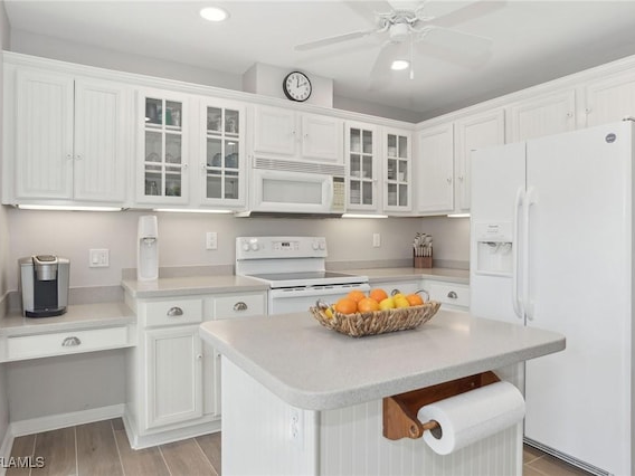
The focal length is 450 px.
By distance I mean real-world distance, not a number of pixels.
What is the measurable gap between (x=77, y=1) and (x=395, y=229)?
3010mm

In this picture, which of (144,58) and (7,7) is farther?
(144,58)

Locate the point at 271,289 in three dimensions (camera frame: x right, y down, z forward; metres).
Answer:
(-0.30, 0.33, 2.86)

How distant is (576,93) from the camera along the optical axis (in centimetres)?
282

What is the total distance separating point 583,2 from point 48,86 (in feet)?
9.90

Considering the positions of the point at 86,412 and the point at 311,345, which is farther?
the point at 86,412

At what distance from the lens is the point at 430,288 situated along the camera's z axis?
3.50 metres

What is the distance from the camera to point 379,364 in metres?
1.11

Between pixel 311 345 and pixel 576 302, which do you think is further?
pixel 576 302

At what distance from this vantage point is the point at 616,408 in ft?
6.95

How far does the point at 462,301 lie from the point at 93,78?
2.83 metres

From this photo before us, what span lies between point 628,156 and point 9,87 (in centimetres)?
321

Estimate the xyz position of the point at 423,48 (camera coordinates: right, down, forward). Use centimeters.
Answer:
(71, -128, 300)

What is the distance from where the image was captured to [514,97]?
3180mm

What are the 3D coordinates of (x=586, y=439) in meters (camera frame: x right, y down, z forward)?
(1.36, 1.02, 2.23)

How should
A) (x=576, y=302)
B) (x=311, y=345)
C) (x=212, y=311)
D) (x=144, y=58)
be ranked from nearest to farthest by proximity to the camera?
(x=311, y=345) < (x=576, y=302) < (x=212, y=311) < (x=144, y=58)

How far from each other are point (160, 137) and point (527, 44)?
247 cm

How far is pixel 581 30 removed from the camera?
272cm

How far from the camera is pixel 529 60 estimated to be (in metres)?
3.17

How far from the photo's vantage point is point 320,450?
1.13 meters

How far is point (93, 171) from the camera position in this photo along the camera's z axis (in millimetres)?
2702

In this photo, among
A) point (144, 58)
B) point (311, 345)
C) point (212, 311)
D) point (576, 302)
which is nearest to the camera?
point (311, 345)

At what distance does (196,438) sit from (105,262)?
1.29 metres
